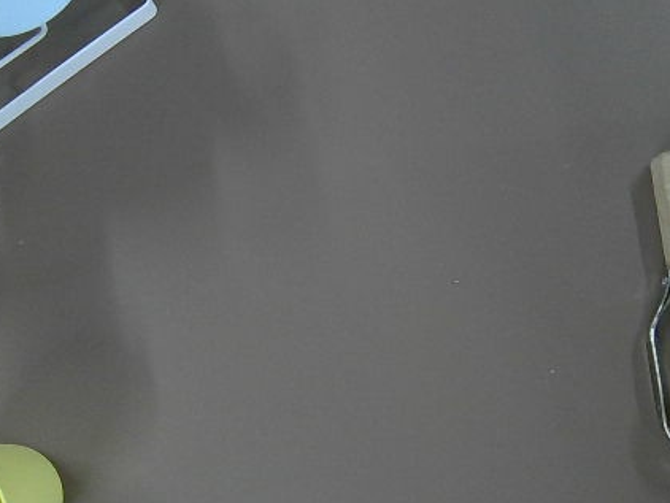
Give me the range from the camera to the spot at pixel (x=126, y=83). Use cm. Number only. 42.6
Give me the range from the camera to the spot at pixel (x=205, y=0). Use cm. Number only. 43.1
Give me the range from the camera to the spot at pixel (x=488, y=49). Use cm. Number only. 41.9
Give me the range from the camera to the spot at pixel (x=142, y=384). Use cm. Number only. 39.9
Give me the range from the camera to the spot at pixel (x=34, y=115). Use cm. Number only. 42.5
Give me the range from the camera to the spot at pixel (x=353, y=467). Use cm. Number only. 38.7
